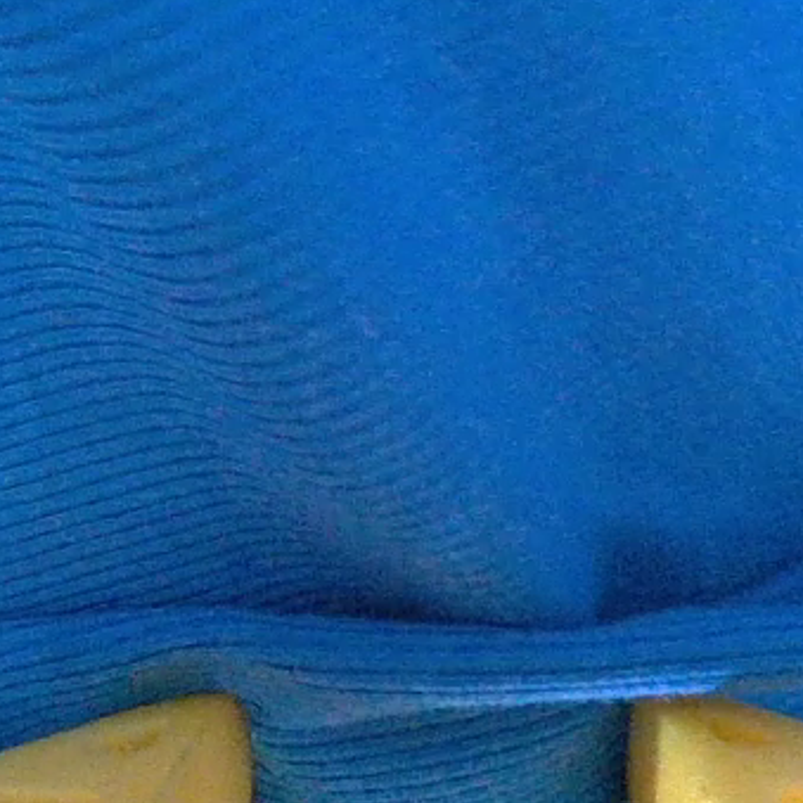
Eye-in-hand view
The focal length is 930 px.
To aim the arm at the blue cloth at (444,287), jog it 1 millimetre right and 48 millimetres up.
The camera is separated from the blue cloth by 71 millimetres.
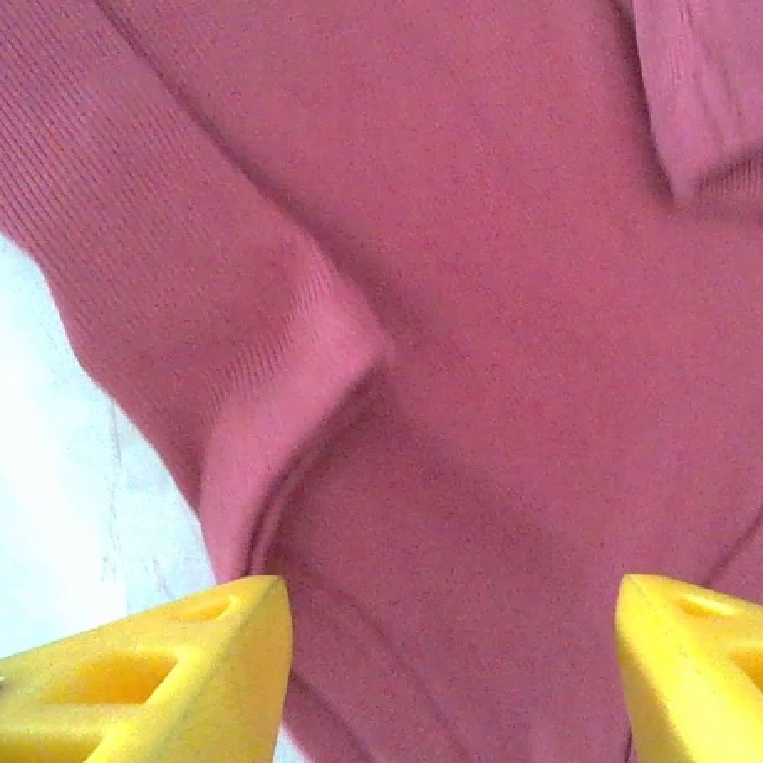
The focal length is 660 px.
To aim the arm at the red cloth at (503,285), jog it 14 millimetres right and 16 millimetres up.
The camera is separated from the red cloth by 167 millimetres.
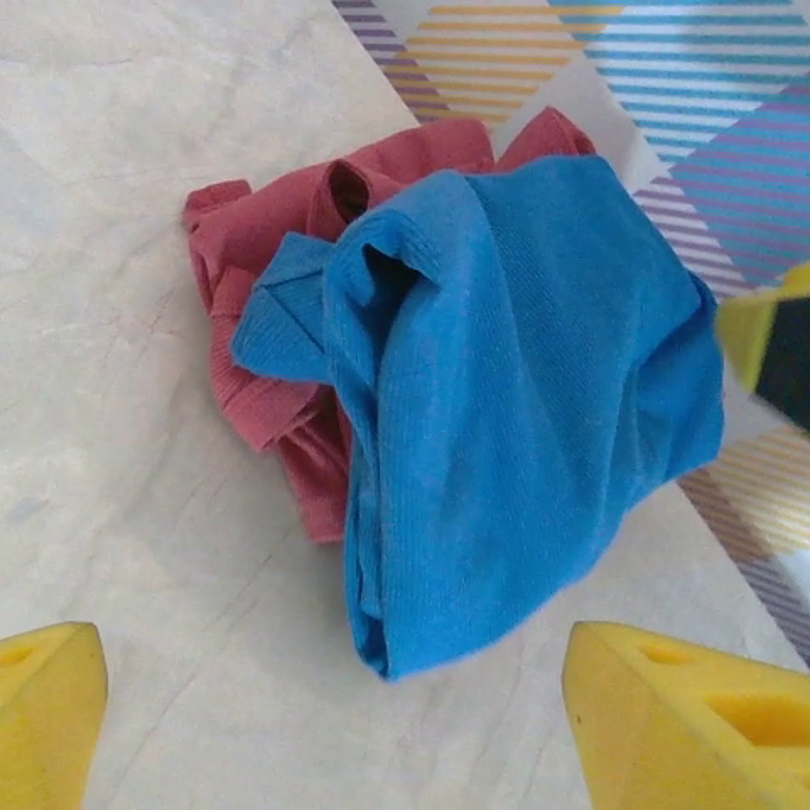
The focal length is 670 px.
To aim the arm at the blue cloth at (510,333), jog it 56 millimetres right and 2 millimetres up.
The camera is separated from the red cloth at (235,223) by 232 millimetres.
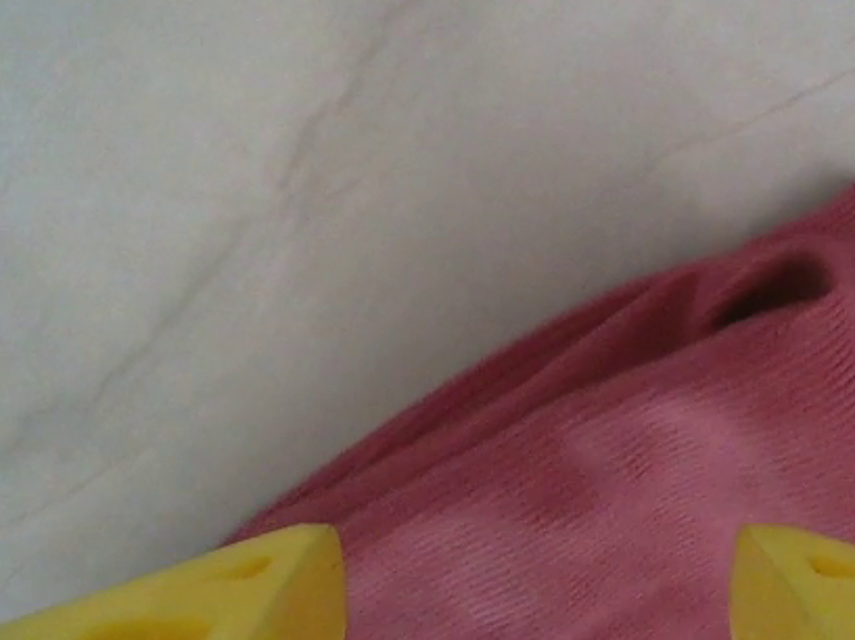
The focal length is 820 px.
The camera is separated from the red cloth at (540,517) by 146 millimetres.
